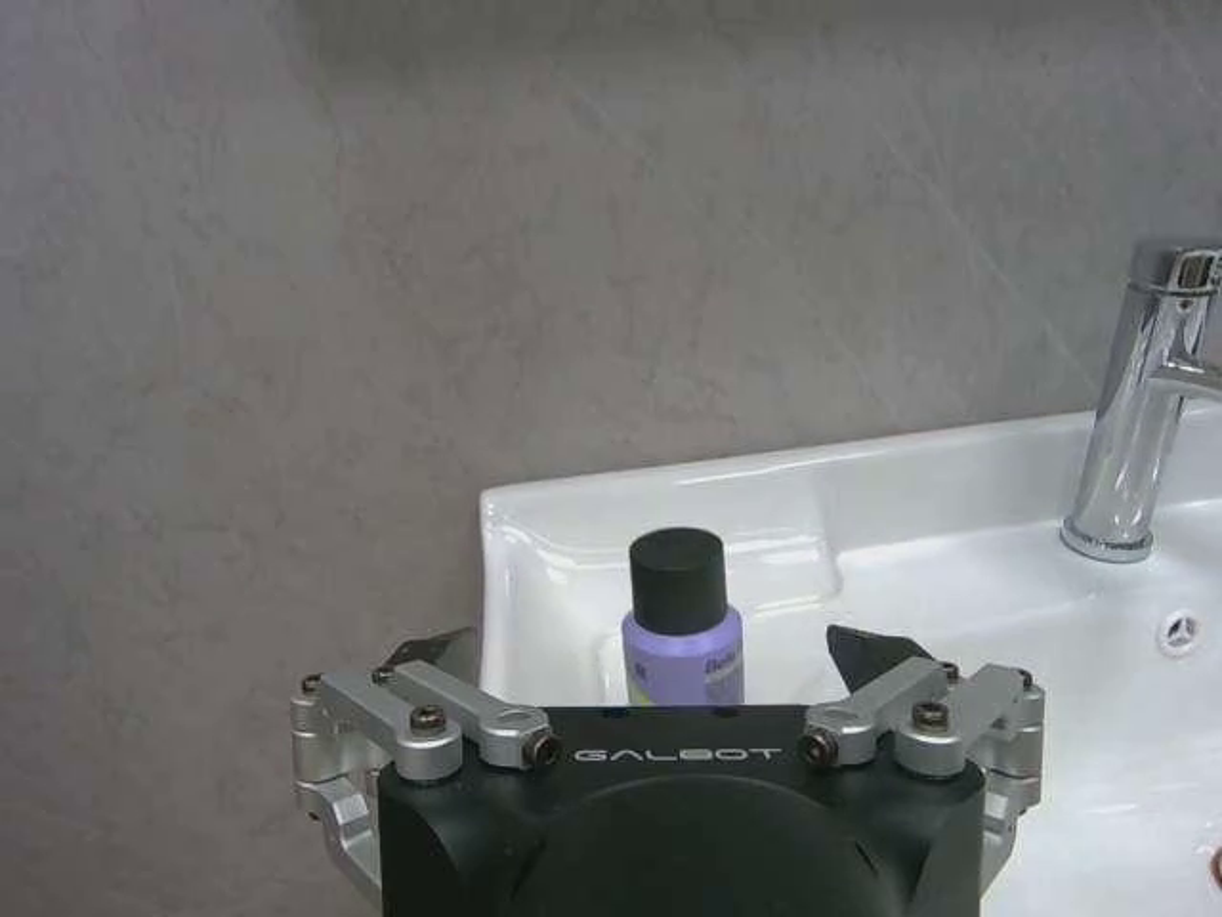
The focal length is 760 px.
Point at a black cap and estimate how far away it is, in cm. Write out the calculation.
Location: (676, 564)
Endpoints: (677, 528), (677, 635)
Size in the image = 635 - 528 = 107 px
Physical size ~ 3.9 cm
Distance from the camera = focal length * physical size / size in the image = 760 * 3.9 / 107 = 27.7 cm
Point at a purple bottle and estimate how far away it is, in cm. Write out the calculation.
Location: (680, 625)
Endpoints: (627, 616), (739, 616)
Size in the image = 739 - 627 = 112 px
Physical size ~ 4.1 cm
Distance from the camera = focal length * physical size / size in the image = 760 * 4.1 / 112 = 27.8 cm
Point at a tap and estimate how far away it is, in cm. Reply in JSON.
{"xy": [1156, 371], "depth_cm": 41.6}
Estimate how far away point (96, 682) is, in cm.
48.9
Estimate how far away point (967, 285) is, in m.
0.477
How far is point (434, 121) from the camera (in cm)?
40.2
